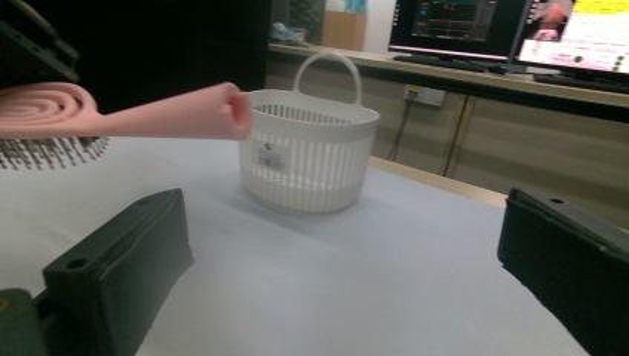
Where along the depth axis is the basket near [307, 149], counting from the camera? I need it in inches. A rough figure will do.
12
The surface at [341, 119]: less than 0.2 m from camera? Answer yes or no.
No
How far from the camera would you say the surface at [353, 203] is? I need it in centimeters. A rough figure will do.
37
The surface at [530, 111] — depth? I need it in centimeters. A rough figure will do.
127
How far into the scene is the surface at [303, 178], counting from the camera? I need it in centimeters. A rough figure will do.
32
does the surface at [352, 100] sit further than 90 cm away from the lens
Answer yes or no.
Yes
